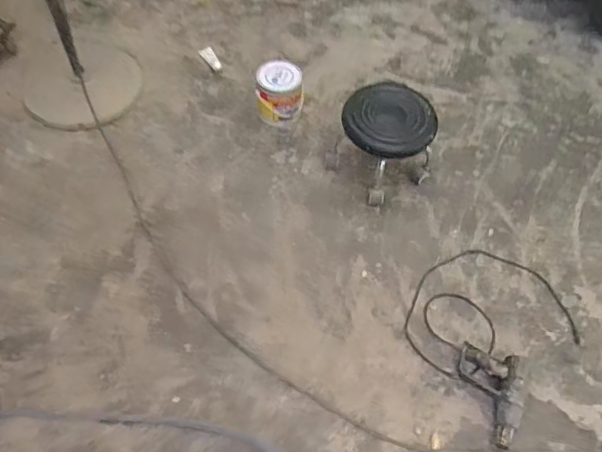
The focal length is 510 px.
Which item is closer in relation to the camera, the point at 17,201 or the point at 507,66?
the point at 17,201

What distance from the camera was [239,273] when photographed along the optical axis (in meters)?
1.557

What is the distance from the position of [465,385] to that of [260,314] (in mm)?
590

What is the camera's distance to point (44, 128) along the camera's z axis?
1692 millimetres

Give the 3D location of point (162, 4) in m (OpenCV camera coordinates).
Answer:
(-0.572, -0.914, 2.123)

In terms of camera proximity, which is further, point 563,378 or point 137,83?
point 137,83

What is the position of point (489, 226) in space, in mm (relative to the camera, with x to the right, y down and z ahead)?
(585, 1, 1595)

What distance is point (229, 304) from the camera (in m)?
1.510

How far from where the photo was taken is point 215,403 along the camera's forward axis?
53.97 inches

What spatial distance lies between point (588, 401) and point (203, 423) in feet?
3.282

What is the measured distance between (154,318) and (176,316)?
0.060 m

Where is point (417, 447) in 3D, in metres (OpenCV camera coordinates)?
(0.288, 0.548, 1.268)

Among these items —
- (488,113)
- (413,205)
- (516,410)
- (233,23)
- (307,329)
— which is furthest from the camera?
(233,23)

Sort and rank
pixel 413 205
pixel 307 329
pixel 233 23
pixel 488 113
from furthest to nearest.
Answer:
pixel 233 23
pixel 488 113
pixel 413 205
pixel 307 329

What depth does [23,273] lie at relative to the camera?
1.508 m

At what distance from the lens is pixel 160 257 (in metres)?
1.557

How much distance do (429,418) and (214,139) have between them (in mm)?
1105

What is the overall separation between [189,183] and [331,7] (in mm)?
1000

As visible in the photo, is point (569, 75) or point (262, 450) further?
point (569, 75)

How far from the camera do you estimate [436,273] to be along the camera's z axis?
4.976 ft

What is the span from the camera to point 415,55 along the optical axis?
1.975 m

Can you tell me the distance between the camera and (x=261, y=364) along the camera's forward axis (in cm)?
143.9

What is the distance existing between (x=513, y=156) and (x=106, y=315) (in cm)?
138.3
